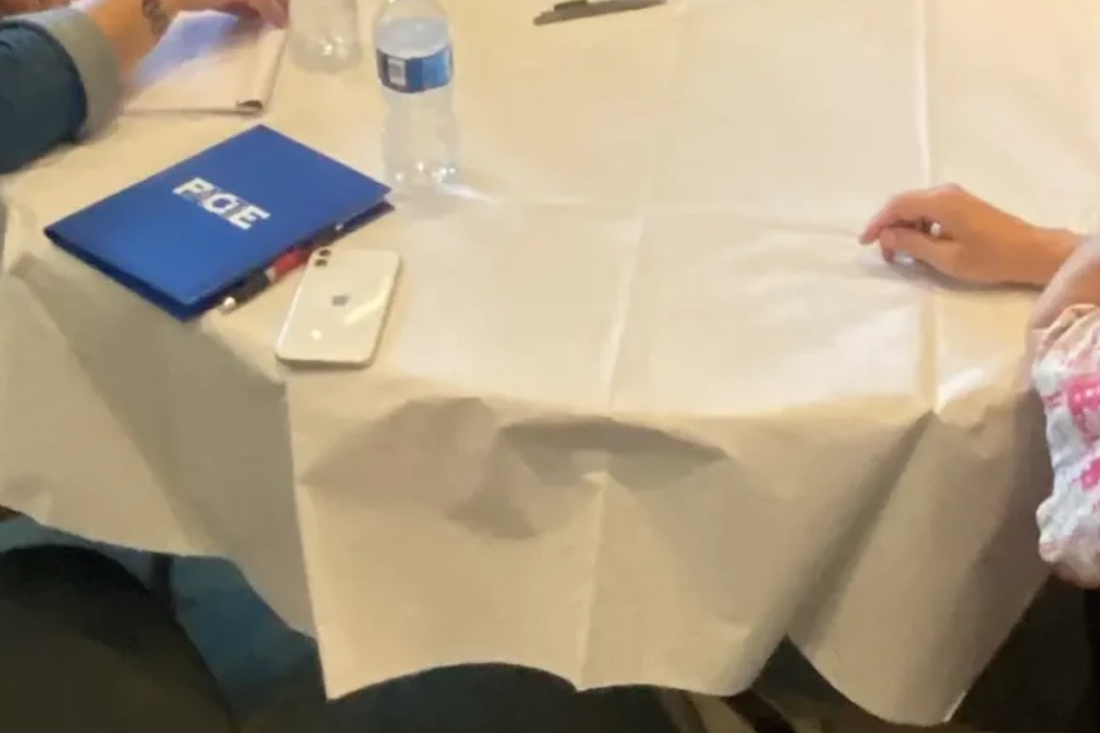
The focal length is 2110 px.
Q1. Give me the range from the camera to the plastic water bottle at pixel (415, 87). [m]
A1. 1.755 metres

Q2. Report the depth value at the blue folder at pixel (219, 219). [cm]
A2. 167.1 centimetres

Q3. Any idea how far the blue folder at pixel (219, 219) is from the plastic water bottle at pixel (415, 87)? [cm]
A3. 20.1 centimetres

